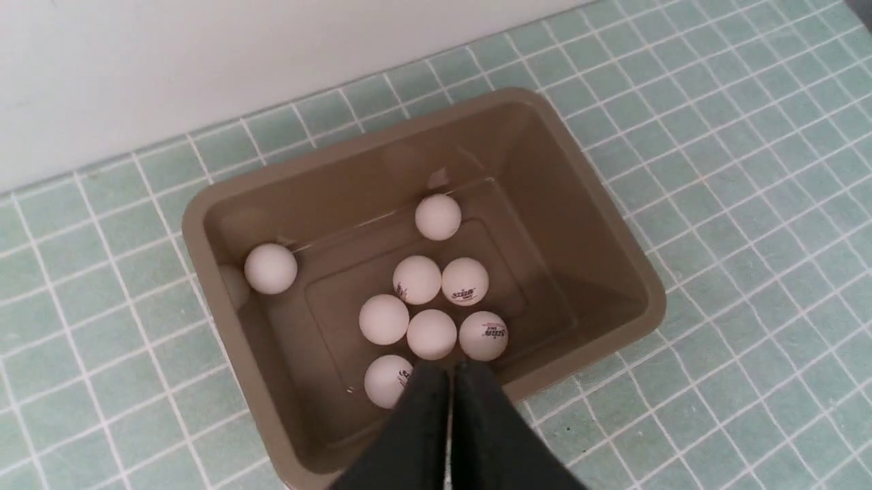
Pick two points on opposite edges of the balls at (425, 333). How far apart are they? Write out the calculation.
Actual size ≈ 3.9 cm
Endpoints: (407, 329), (456, 340)
Apparent size = √((456 − 407)² + (340 − 329)²) = 50 px
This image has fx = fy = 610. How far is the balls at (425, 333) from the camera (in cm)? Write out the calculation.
Distance from the camera = focal length × actual size / apparent size = 610 × 3.9 / 50 = 47.6 cm
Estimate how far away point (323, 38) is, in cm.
52.4
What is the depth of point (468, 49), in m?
0.65
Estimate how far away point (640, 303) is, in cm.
47.4
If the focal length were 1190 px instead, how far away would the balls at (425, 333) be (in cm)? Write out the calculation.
Distance from the camera = focal length × actual size / apparent size = 1190 × 3.9 / 50 = 92.8 cm
